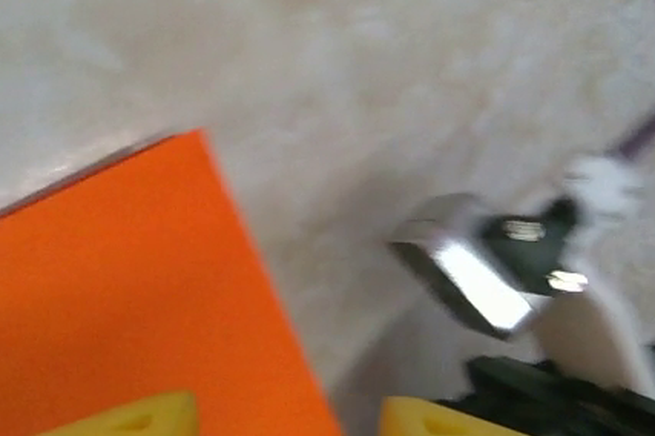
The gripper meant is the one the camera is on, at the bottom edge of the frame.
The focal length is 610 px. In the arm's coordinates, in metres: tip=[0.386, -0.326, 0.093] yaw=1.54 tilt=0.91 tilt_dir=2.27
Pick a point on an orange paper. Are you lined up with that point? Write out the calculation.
Orange paper: pixel (118, 290)
Spot straight below the gripper: (87, 368)
Error right in the picture ≈ 0.007 m
Error up in the picture ≈ 0.018 m
Picture right, in the arm's axes = (cos(yaw), sin(yaw)) = (cos(1.54), sin(1.54)) = (0.031, 1.000)
Picture up, in the arm's axes = (-sin(yaw), cos(yaw)) = (-1.000, 0.031)
Move = error right × picture right + error up × picture up = 0.007 × (0.031, 1.000) + 0.018 × (-1.000, 0.031) = (-0.018, 0.008) m
Target = tip + move = (0.386, -0.326) + (-0.018, 0.008) = (0.368, -0.318) m
Distance to move = √((-0.018)² + 0.008²) = 0.01970 m
Lined up (within 0.02 m)? 0.01970 < 0.02, so yes
